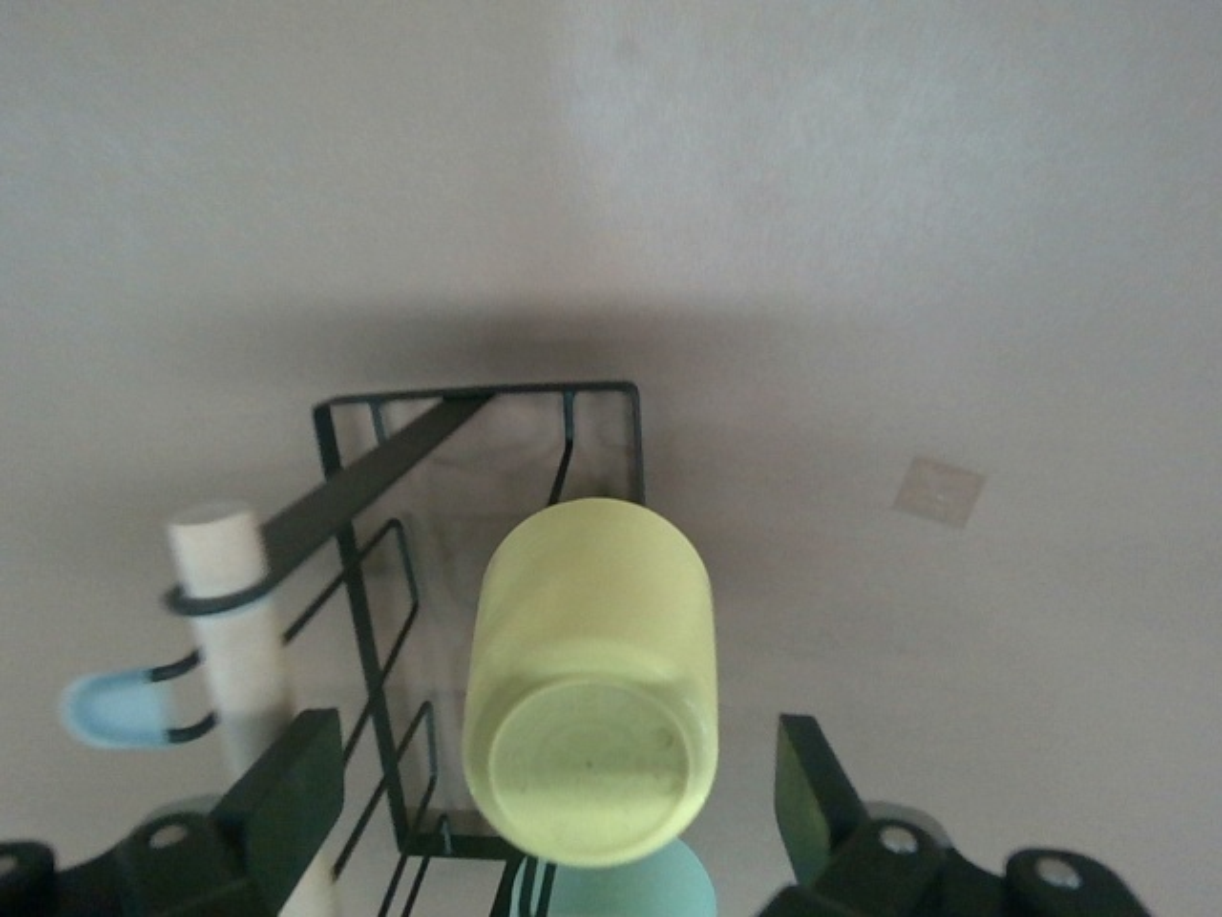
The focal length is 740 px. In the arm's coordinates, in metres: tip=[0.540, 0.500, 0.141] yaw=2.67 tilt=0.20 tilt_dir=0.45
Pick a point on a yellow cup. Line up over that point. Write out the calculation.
Yellow cup: pixel (594, 669)
Going straight down, the gripper lands at: (567, 730)
Error right in the picture ≈ 0.007 m
Error up in the picture ≈ 0.019 m
Picture right, in the arm's axes = (cos(yaw), sin(yaw)) = (cos(2.67), sin(2.67)) = (-0.891, 0.454)
Picture up, in the arm's axes = (-sin(yaw), cos(yaw)) = (-0.454, -0.891)
Move = error right × picture right + error up × picture up = 0.007 × (-0.891, 0.454) + 0.019 × (-0.454, -0.891) = (-0.015, -0.014) m
Goal = tip + move = (0.540, 0.500) + (-0.015, -0.014) = (0.525, 0.486) m
Length of the move = √((-0.015)² + (-0.014)²) = 0.021 m
Lined up already (within 0.02 m)? 0.021 ≥ 0.02, so no
